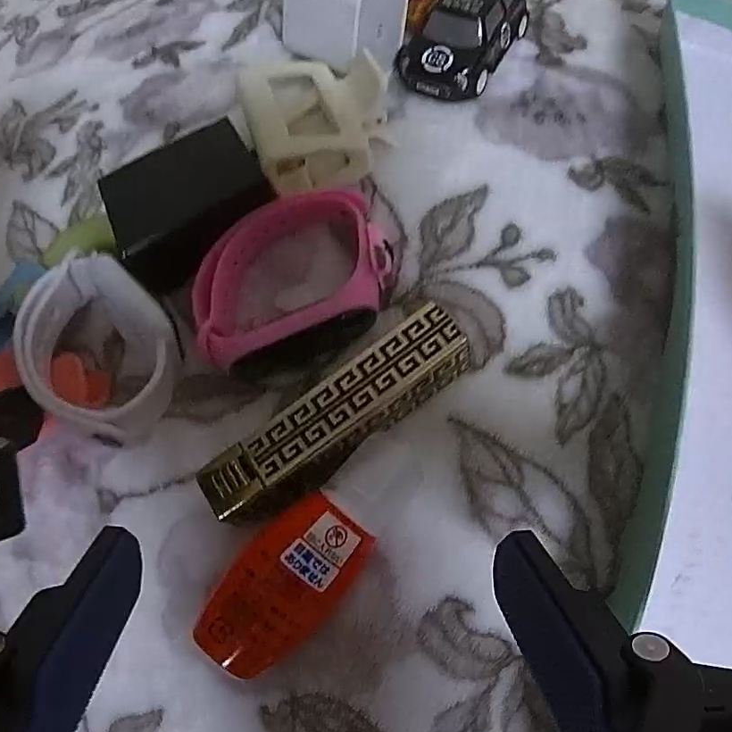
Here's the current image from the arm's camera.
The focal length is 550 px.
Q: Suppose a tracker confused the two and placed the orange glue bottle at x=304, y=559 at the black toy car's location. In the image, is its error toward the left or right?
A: Right.
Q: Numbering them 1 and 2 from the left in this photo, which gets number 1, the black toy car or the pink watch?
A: The pink watch.
